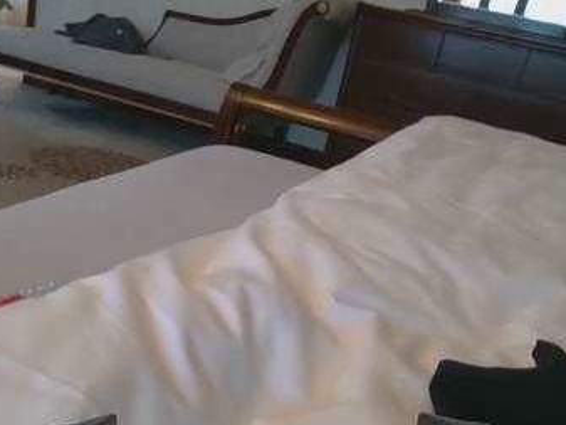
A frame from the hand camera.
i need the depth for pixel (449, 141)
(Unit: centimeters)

125.8

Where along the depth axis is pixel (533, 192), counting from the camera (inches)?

37.1

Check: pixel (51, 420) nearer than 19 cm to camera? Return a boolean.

False

